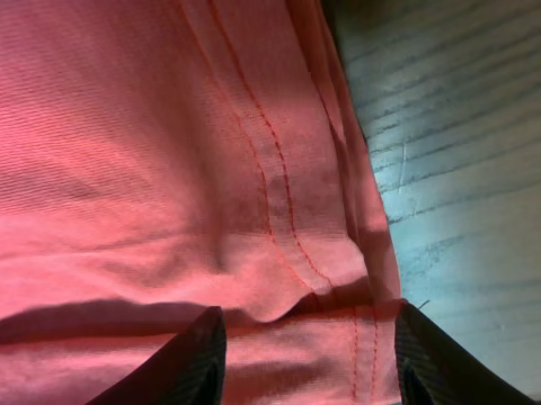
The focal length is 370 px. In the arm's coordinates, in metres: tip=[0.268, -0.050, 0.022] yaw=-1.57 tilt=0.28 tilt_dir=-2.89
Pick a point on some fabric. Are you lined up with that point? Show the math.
Fabric: at (165, 196)
Spot straight below the gripper: (301, 261)
Error right in the picture ~ -0.037 m
Error up in the picture ~ 0.025 m
Picture right, in the arm's axes = (cos(yaw), sin(yaw)) = (cos(-1.57), sin(-1.57)) = (0.001, -1.000)
Picture up, in the arm's axes = (-sin(yaw), cos(yaw)) = (1.000, 0.001)
Move = error right * picture right + error up * picture up = -0.037 * (0.001, -1.000) + 0.025 * (1.000, 0.001) = (0.025, 0.037) m
Goal = tip + move = (0.268, -0.050) + (0.025, 0.037) = (0.293, -0.013) m
Distance to move = sqrt(0.025**2 + 0.037**2) = 0.045 m
Lined up (within 0.02 m)? 0.045 >= 0.02, so no
